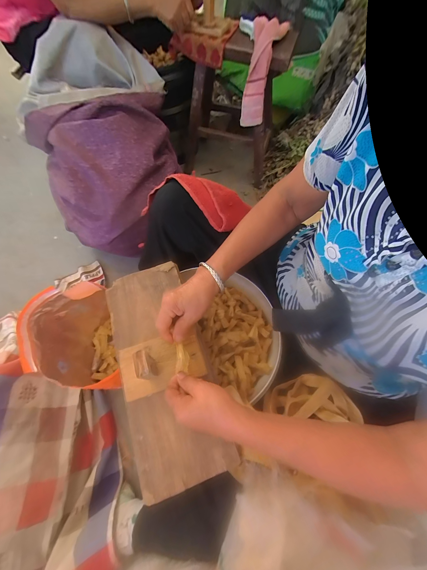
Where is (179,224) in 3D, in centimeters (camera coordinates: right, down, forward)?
(-7.4, -13.1, 48.0)

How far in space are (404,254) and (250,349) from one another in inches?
13.45

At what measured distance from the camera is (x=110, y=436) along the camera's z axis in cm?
59.9

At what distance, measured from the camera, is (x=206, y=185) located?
41.3 cm

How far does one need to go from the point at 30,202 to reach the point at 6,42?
19.79 inches

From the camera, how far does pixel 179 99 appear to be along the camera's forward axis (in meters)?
0.787

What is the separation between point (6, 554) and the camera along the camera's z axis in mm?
431

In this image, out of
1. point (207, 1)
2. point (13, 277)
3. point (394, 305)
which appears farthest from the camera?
point (13, 277)

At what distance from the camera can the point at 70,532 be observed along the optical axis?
487 millimetres

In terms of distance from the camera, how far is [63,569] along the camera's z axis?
43.8 cm

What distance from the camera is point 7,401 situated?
51.3cm

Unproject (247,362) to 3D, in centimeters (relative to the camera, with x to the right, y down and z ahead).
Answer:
(7.4, 16.9, 47.9)

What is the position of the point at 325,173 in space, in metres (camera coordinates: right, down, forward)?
(0.145, -0.144, 0.285)

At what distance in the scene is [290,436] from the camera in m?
0.267

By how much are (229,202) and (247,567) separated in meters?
0.524

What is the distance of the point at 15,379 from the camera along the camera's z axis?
53.4 cm

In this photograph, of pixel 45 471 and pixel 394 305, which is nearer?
pixel 394 305

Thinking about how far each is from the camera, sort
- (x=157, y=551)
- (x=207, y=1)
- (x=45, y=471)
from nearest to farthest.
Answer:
(x=157, y=551)
(x=45, y=471)
(x=207, y=1)

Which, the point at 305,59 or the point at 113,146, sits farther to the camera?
the point at 305,59

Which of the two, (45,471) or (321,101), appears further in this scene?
(321,101)

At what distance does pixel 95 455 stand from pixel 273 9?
1.666m

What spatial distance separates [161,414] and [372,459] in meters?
0.299

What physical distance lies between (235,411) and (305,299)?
20.5 centimetres
